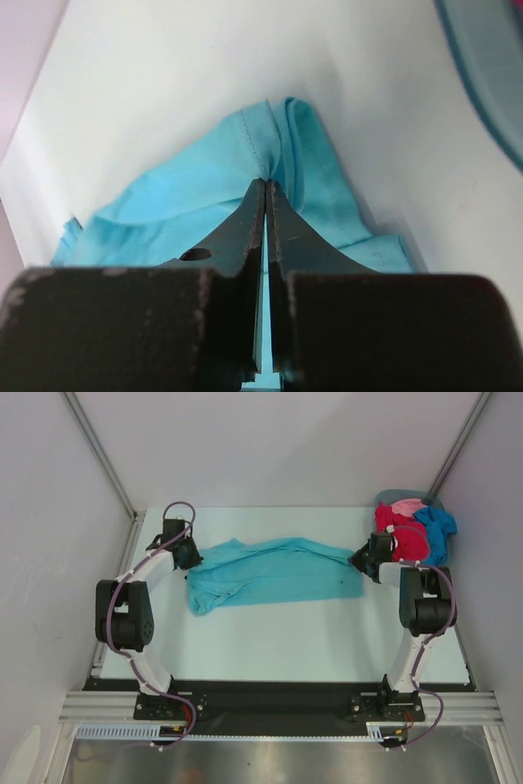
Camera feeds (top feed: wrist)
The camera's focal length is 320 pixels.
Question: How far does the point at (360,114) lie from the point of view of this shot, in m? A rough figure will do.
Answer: 0.19m.

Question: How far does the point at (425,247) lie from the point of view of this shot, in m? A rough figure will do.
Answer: 0.17m.

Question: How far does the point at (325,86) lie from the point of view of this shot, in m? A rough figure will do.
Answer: 0.21m.

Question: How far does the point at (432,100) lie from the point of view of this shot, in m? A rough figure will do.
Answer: 0.17m.

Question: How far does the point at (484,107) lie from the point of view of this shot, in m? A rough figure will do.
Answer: 0.15m.

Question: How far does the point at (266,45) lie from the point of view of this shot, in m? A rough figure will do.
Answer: 0.23m.

